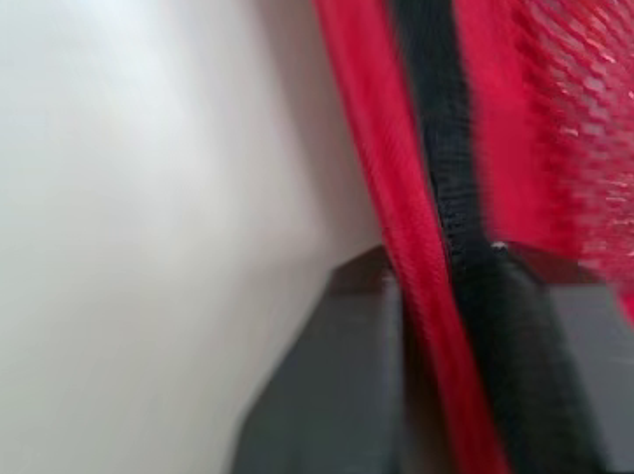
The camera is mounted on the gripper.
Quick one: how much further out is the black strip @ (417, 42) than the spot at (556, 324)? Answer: 2.6 cm.
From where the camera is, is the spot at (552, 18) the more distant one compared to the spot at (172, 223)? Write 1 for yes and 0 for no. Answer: 1
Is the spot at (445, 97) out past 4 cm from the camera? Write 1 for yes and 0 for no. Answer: 1
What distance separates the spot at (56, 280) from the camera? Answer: 8.1 cm.
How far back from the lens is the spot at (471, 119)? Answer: 9.8 cm.
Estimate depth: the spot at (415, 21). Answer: 9.4 cm.
